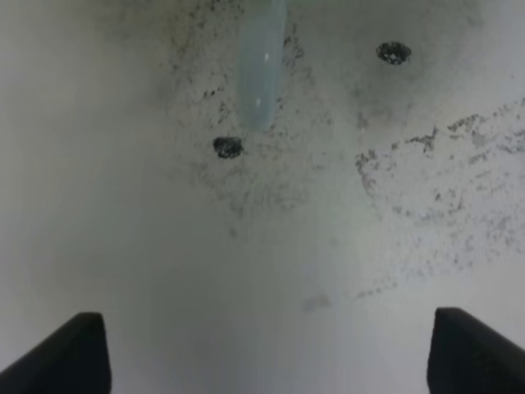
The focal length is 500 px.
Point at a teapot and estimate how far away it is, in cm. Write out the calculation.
Pixel: (260, 70)
Opposite edges: (237, 62), (281, 66)
Size in the image = √((281 − 237)² + (66 − 62)²) = 44 px
Real size ≈ 1.7 cm
Distance from the camera = focal length × real size ÷ size in the image = 500 × 1.7 ÷ 44 = 19.3 cm
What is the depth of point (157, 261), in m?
0.22
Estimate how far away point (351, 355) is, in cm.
22.4
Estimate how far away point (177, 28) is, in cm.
18.6
